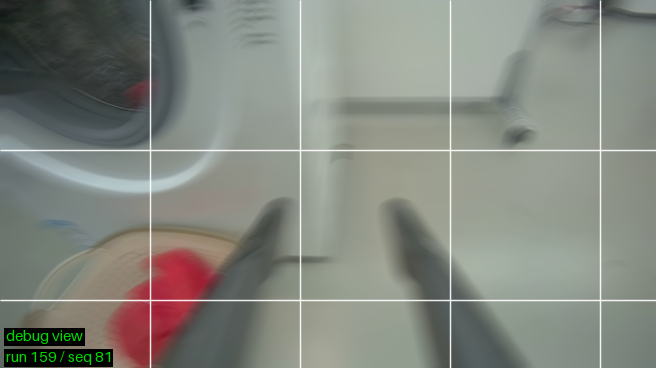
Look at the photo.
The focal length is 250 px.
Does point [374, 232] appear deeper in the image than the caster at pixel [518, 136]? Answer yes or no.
No
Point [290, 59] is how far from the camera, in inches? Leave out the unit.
9.9
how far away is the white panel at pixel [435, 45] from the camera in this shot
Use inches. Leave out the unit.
29.7
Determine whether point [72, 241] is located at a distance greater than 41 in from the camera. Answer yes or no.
No
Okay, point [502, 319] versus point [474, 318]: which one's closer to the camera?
point [474, 318]
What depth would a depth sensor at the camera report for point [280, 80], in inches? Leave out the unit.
10.5
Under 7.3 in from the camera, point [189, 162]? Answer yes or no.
No
